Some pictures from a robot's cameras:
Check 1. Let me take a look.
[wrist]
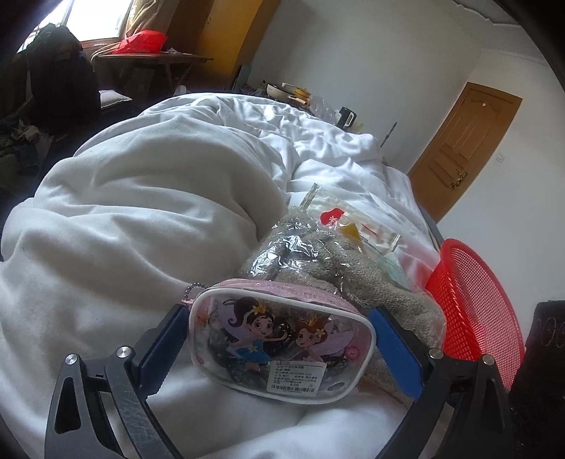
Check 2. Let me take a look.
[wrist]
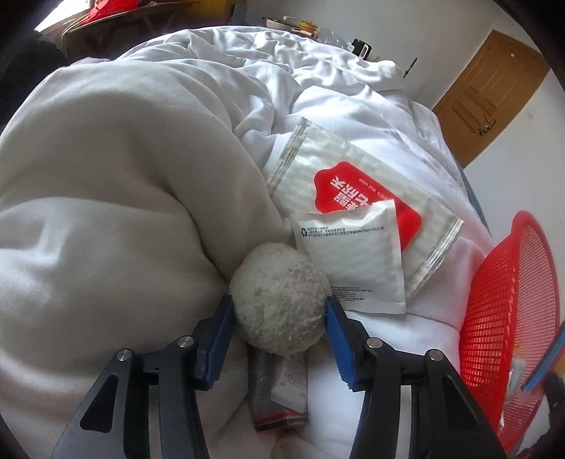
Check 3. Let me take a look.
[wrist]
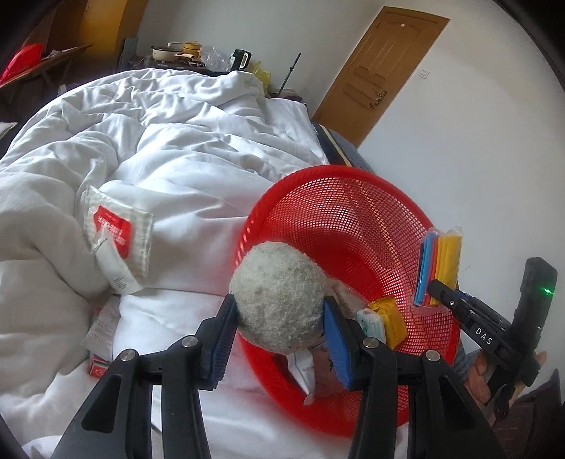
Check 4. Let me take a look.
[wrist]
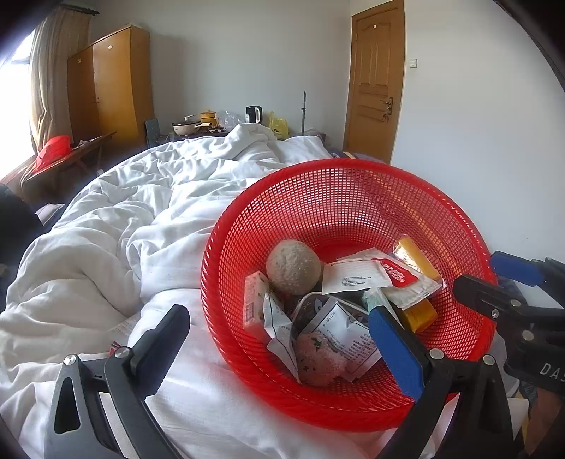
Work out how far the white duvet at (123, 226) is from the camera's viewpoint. Depth: 414 mm.
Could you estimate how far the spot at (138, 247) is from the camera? It's roughly 304 mm from the lens.
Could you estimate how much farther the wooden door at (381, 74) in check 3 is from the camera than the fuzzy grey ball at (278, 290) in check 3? 1329 mm more distance.
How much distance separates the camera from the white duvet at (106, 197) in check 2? About 81 mm.
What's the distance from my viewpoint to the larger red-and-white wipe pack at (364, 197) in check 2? Roughly 130 mm from the viewpoint.
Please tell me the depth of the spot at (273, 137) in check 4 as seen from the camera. Looks like 921 mm.
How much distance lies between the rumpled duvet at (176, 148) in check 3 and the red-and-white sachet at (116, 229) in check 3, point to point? It's about 262 mm.
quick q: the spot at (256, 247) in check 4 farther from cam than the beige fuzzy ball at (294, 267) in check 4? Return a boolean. true
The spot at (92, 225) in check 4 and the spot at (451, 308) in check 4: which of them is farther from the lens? The spot at (92, 225) in check 4 is deeper.
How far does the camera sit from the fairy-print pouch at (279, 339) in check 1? Somewhere near 99 mm.
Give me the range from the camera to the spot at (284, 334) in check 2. Maybe 102 mm.
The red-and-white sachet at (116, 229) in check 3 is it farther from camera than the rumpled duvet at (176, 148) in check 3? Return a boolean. false
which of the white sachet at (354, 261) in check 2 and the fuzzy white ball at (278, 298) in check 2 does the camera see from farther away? That would be the white sachet.
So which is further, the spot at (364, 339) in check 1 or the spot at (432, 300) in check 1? That's the spot at (432, 300) in check 1.
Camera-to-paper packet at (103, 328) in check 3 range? 168 mm, roughly.
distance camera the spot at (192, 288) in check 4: Depth: 258 mm.
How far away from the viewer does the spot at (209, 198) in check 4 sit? Roughly 442 mm.
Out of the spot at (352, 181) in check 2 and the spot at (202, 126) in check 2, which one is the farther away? The spot at (352, 181) in check 2 is deeper.
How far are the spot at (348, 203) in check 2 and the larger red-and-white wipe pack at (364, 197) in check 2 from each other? Roughly 11 mm.
